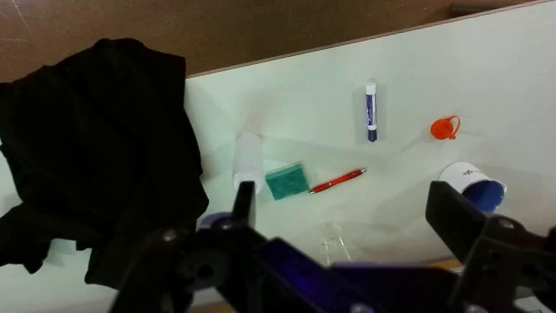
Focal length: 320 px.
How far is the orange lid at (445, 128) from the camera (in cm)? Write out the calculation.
Real size ~ 4.5 cm
Endpoints: (445, 117), (445, 139)
Size in the image = 139 - 117 = 22 px
Depth = focal length * real size / size in the image = 320 * 4.5 / 22 = 65.5 cm
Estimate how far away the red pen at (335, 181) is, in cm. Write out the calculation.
Real size ~ 13.5 cm
Endpoints: (308, 193), (365, 169)
Size in the image = sqrt((365 - 308)**2 + (193 - 169)**2) = 62 px
Depth = focal length * real size / size in the image = 320 * 13.5 / 62 = 69.7 cm
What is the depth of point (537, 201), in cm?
76.3
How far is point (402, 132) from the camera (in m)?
0.661
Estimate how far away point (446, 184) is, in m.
0.152
